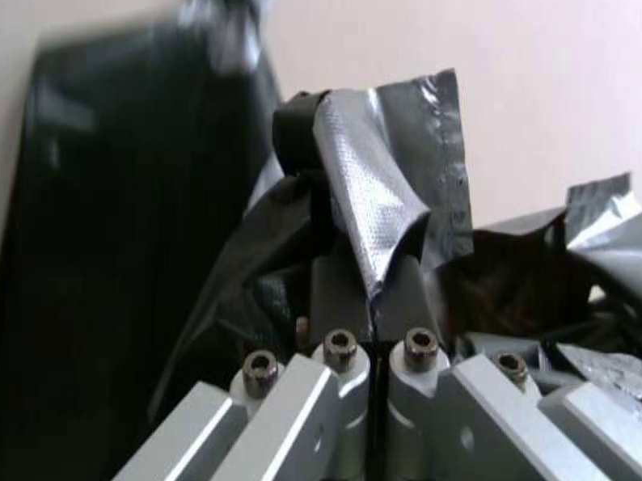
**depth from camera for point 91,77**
30.8 cm

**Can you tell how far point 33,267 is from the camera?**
29.4 cm

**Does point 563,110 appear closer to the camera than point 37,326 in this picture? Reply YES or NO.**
NO

